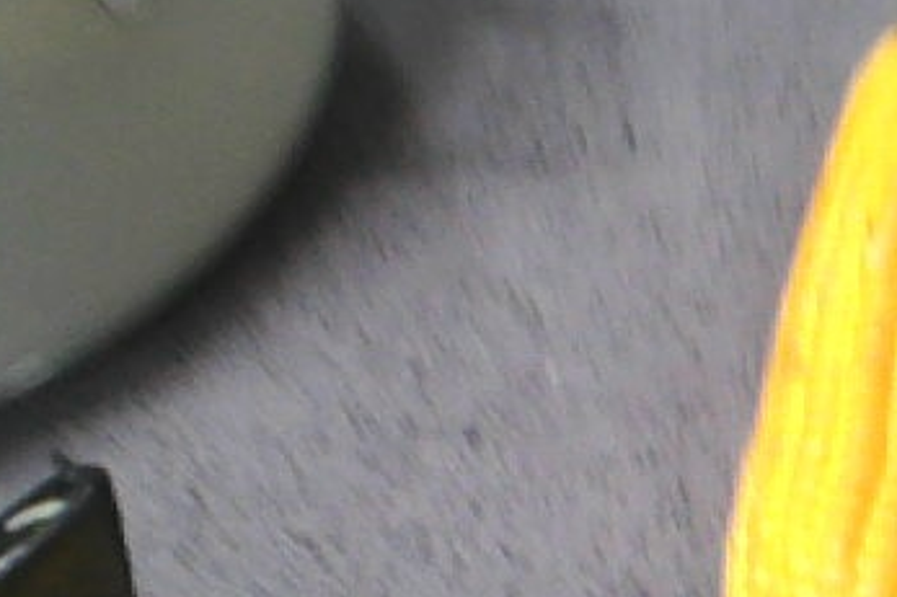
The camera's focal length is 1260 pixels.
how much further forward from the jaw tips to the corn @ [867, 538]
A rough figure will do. about 8 centimetres
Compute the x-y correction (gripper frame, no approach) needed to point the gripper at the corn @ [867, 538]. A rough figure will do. 5 centimetres to the right; 6 centimetres down
